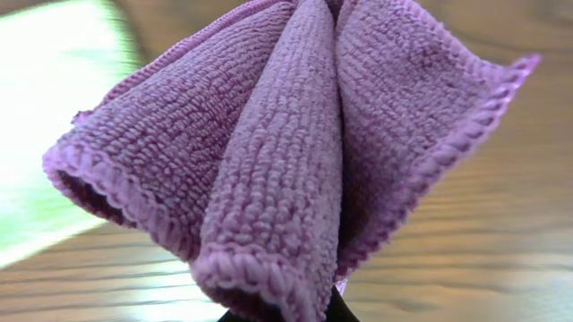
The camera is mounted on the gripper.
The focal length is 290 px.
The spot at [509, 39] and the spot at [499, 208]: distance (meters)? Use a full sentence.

The real-world distance between the spot at [509, 39] and the spot at [499, 208] is approximately 0.150 m.

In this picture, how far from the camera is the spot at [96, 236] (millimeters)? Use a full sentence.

Looking through the camera, the spot at [96, 236] is about 200 mm away.

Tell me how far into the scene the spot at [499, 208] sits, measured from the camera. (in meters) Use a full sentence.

The depth of the spot at [499, 208] is 0.256 m.

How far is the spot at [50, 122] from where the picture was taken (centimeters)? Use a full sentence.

In this image, the depth of the spot at [50, 122] is roughly 17.0 cm.

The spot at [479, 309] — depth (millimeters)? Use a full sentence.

The range from the camera to the spot at [479, 309] is 254 mm.

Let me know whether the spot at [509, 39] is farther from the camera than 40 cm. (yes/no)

No.

